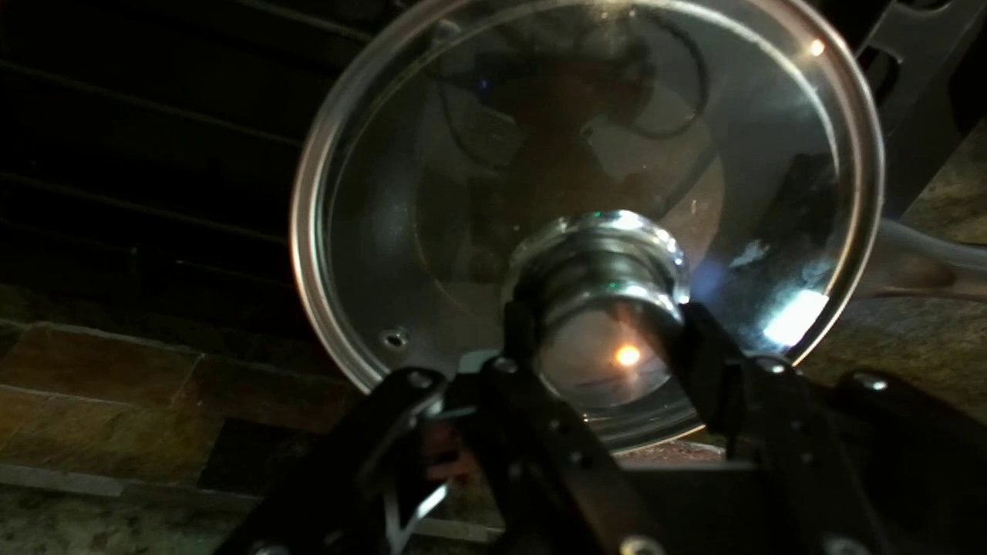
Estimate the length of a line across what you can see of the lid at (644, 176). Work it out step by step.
Real span ≈ 17.2 cm
Edges: (294, 202), (881, 160)
Span in pixels = sqrt((881 - 294)^2 + (202 - 160)^2) = 589 px
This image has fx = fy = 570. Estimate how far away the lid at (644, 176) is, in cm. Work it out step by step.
Depth = focal length * real span / span in pixels = 570 * 17.2 / 589 = 16.6 cm
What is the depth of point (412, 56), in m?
0.145
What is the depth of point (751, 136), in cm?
16.4
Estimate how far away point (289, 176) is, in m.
0.257
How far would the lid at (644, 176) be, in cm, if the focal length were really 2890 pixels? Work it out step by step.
Depth = focal length * real span / span in pixels = 2890 * 17.2 / 589 = 84.4 cm
